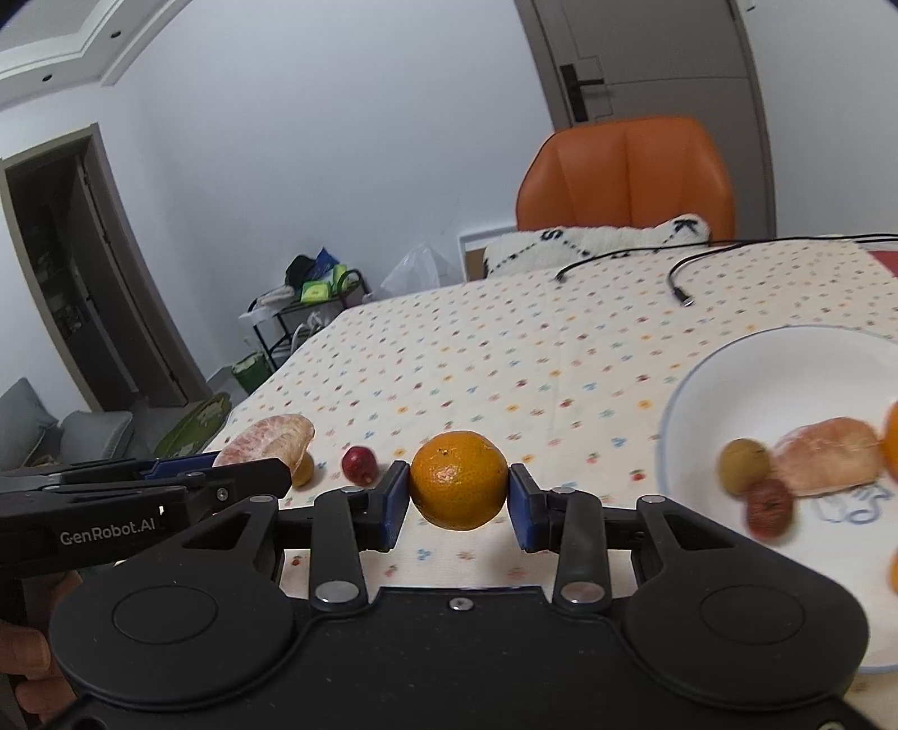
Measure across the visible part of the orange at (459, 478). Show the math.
Physical size ≈ 3.3 cm
Endpoints: (459, 430), (459, 530)
Size in the image = 530 - 430 = 100 px
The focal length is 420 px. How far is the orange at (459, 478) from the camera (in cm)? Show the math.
Depth = focal length * physical size / size in the image = 420 * 3.3 / 100 = 13.9 cm
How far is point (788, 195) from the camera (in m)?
1.134
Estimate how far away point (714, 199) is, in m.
0.614
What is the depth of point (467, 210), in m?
1.675
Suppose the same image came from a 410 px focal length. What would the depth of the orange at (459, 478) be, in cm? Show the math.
Depth = focal length * physical size / size in the image = 410 * 3.3 / 100 = 13.5 cm
